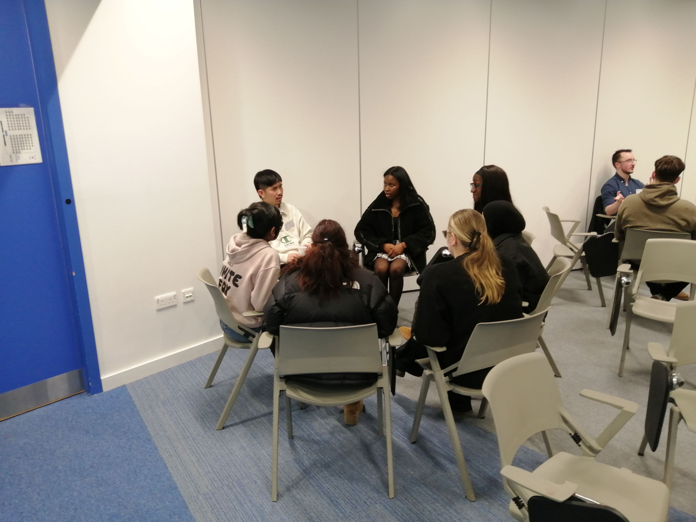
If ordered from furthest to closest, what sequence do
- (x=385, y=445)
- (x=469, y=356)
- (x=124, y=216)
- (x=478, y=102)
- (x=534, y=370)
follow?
1. (x=478, y=102)
2. (x=124, y=216)
3. (x=385, y=445)
4. (x=469, y=356)
5. (x=534, y=370)

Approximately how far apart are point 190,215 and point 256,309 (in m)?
0.98

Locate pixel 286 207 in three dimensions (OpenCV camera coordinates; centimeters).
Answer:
(-46, -40, 384)

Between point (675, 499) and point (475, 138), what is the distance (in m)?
3.50

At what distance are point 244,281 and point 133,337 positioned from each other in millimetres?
1008

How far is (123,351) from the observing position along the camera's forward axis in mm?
3225

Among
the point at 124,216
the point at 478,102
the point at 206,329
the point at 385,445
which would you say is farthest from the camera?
the point at 478,102

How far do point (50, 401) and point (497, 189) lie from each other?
3143 millimetres

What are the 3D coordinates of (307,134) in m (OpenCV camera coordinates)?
(-0.33, -1.02, 4.14)

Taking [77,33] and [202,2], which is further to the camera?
[202,2]

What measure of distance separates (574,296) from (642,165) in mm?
2029

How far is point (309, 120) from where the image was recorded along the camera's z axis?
4137 millimetres

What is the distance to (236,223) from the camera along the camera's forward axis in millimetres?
3947

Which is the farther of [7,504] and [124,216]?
[124,216]

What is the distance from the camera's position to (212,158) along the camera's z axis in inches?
146

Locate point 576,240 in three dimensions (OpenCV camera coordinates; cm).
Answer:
(257, -23, 580)

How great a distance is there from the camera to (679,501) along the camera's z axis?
2.16 meters

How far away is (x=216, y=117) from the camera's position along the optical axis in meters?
3.67

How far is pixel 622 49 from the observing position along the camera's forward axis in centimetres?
532

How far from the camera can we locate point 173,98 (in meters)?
3.19

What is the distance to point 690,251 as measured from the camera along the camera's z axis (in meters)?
3.33

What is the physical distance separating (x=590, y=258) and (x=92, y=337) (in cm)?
391

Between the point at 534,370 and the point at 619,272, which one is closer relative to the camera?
the point at 534,370
